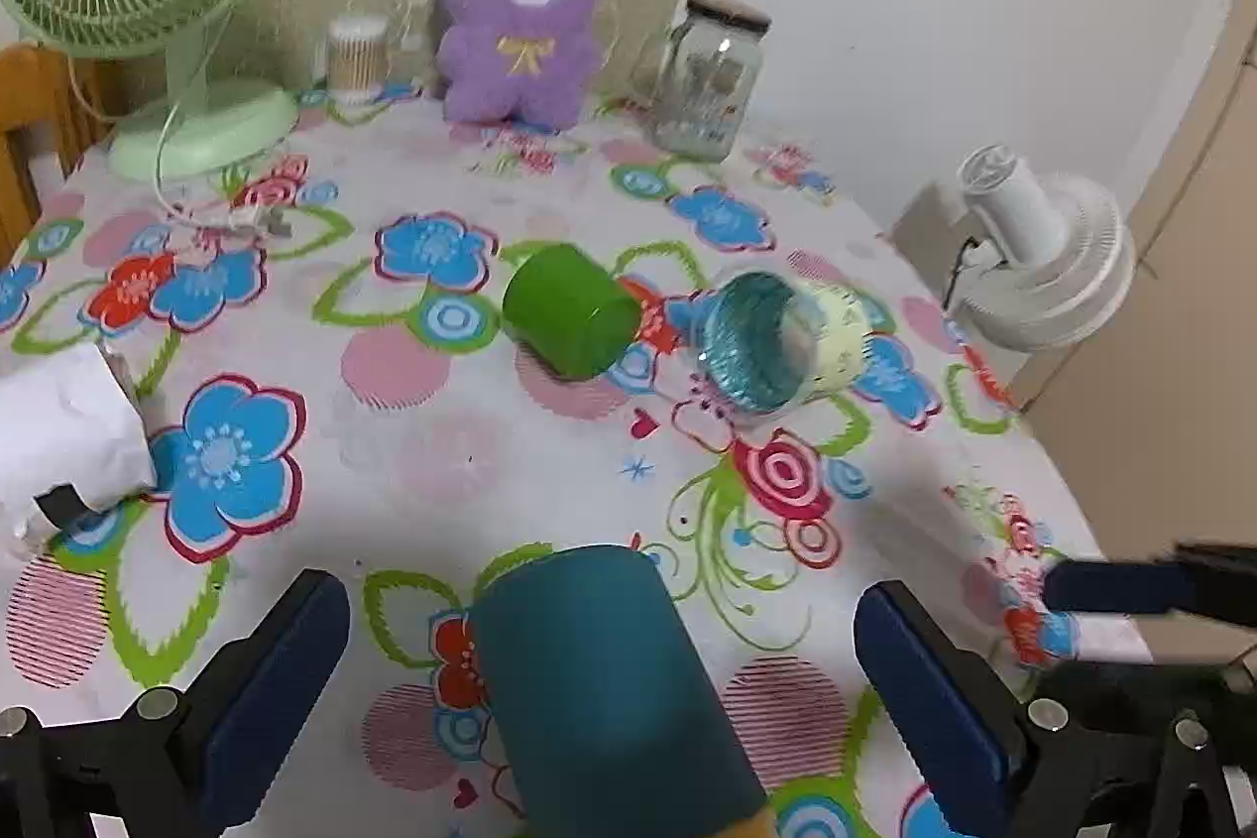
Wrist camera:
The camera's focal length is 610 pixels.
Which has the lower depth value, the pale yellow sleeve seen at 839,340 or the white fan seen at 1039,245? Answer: The pale yellow sleeve is nearer.
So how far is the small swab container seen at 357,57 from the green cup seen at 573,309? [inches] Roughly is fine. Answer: 14 inches
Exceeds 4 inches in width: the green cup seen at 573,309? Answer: no
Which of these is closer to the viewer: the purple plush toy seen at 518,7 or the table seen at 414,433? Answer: The table is in front.
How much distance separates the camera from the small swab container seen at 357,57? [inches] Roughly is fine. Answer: 17 inches.
